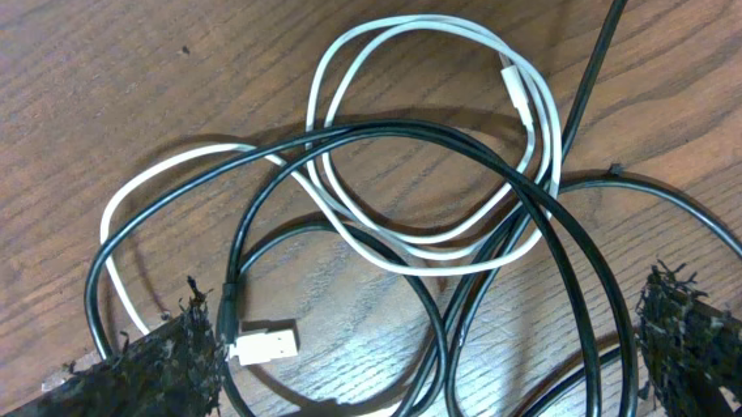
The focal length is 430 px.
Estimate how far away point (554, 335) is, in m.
0.190
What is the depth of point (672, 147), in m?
0.183
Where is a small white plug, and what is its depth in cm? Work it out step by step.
Location: (259, 345)
Edge pixels: (229, 351), (295, 341)
Size in the image = sqrt((295 - 229)**2 + (351 - 341)**2) = 67 px
True size ~ 3.0 cm
Distance = focal length * true size / size in the image = 430 * 3.0 / 67 = 19.3 cm
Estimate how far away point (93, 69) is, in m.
0.188
